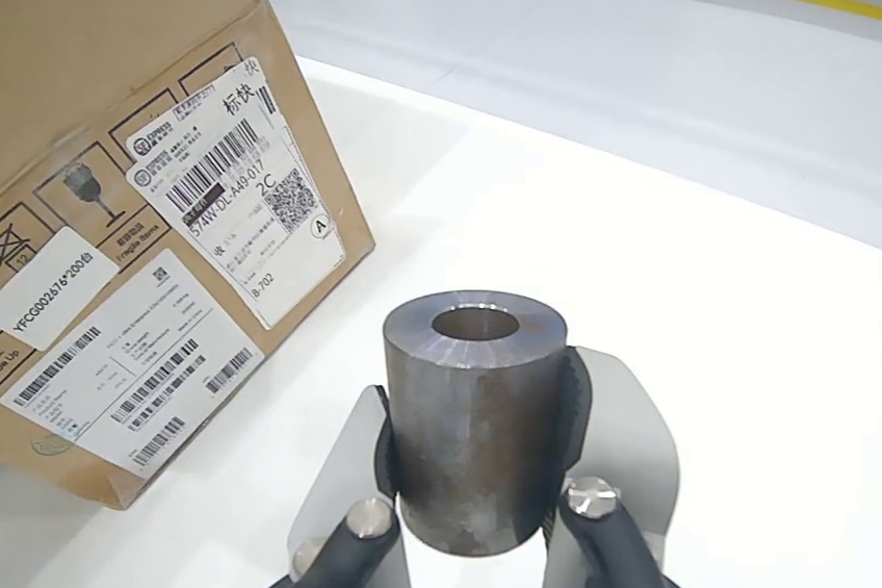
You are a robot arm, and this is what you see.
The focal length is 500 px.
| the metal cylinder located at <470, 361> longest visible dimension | 6 centimeters |
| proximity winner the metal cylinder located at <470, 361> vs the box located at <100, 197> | the metal cylinder |
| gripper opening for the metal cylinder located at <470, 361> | 3 centimeters |
